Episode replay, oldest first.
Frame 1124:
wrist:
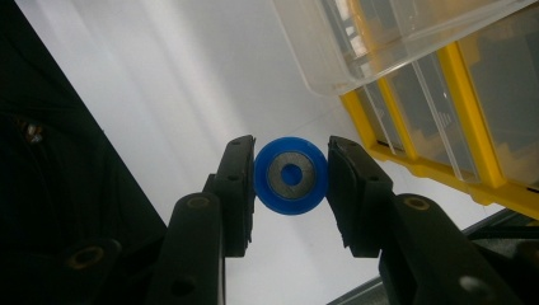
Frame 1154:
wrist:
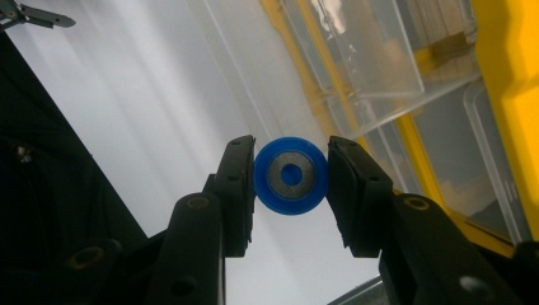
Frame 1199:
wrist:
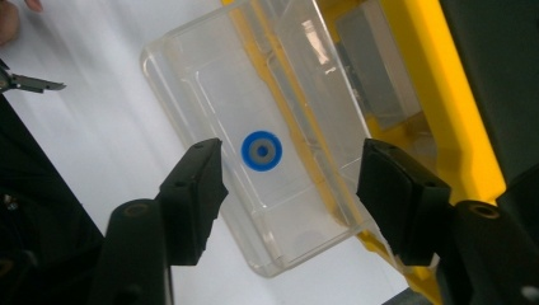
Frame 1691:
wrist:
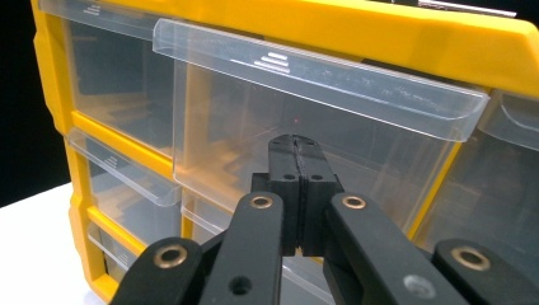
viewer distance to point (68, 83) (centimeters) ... 20.4
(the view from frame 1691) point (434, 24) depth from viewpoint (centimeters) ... 8.0
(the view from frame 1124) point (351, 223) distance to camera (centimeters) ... 7.9
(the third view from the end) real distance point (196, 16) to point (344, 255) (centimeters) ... 43.5
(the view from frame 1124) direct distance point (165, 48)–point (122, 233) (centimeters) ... 30.6
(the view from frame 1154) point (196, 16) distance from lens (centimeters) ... 37.2
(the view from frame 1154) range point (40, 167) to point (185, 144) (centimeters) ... 24.3
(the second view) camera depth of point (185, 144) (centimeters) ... 40.2
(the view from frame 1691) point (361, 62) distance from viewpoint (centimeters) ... 9.6
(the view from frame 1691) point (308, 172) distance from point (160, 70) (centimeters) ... 12.3
